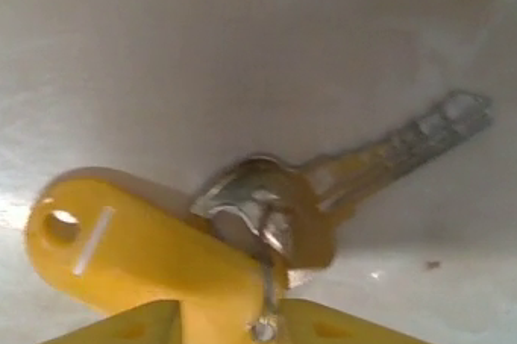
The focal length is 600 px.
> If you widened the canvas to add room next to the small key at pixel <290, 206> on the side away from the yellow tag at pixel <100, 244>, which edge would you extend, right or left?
right
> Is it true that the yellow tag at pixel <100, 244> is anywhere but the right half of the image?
yes
